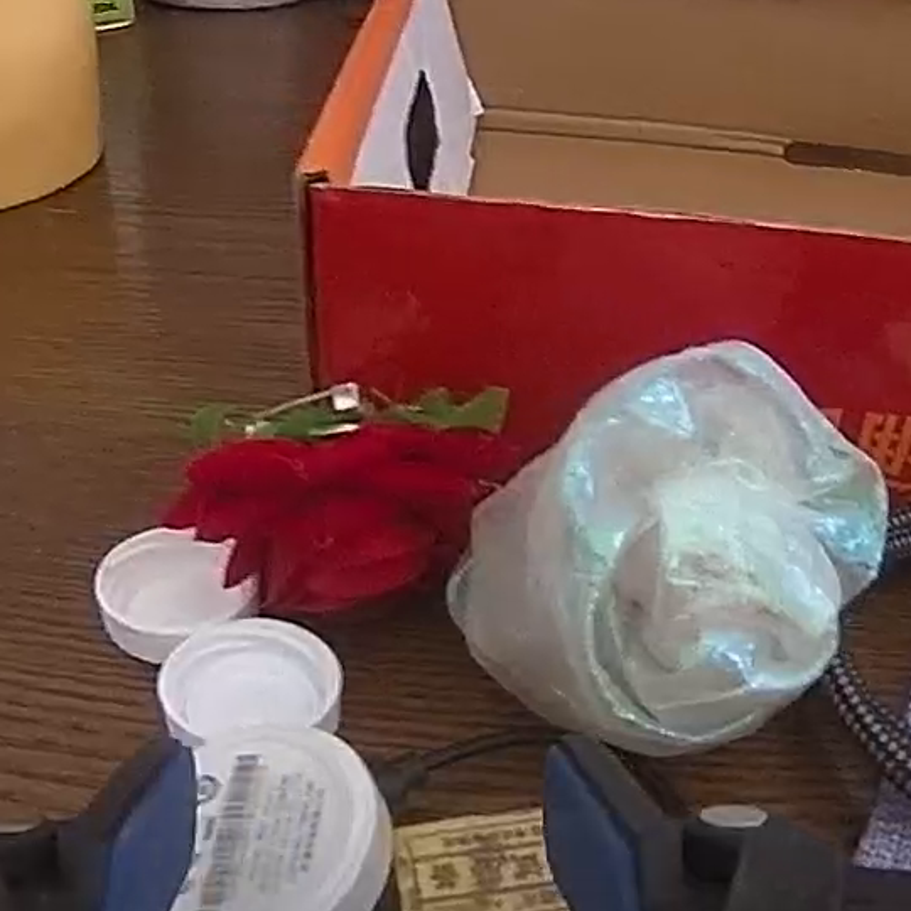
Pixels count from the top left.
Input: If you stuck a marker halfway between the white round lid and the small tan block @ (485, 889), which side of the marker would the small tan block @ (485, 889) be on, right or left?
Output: right
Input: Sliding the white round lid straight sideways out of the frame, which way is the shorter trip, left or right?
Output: left
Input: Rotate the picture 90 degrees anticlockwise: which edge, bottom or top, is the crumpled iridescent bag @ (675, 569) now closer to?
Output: top
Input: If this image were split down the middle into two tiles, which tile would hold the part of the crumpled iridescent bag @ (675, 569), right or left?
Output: right
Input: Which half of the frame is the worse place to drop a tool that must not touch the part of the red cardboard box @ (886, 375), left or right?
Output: right
